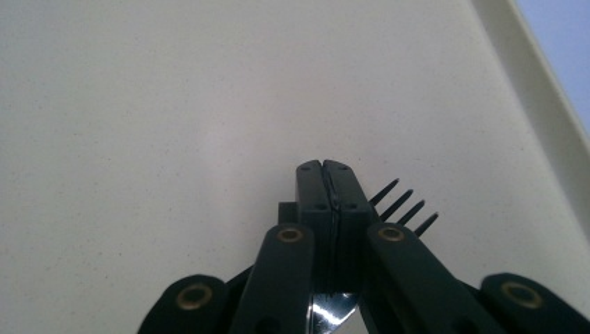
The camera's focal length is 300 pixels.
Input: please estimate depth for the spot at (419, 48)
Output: 16.0cm.
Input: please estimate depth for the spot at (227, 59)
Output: 15.6cm.
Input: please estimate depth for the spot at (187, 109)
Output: 14.8cm.
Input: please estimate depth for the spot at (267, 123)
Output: 14.7cm.
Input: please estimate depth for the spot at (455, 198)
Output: 13.8cm.
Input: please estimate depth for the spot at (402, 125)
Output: 14.8cm.
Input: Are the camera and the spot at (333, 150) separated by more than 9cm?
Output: Yep.
